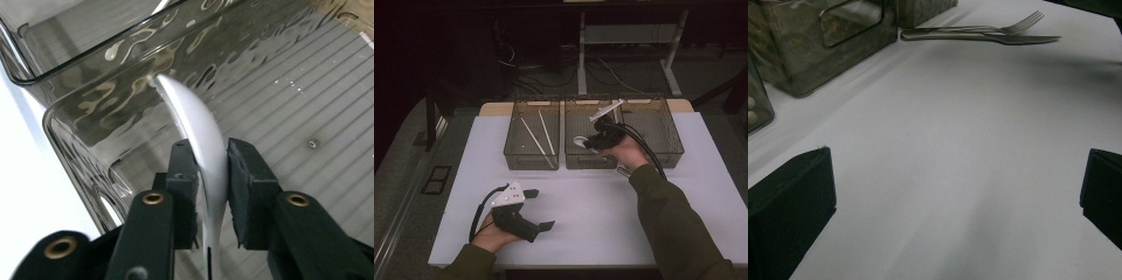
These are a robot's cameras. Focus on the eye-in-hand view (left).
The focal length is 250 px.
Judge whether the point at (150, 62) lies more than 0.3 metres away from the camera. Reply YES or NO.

NO

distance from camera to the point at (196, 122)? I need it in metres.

approx. 0.096 metres

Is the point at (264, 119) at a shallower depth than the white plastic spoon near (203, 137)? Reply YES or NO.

NO

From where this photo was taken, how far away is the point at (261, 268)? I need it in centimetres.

approx. 14.7 centimetres

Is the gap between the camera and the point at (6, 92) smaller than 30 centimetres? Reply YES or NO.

YES

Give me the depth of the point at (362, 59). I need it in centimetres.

approx. 20.7 centimetres

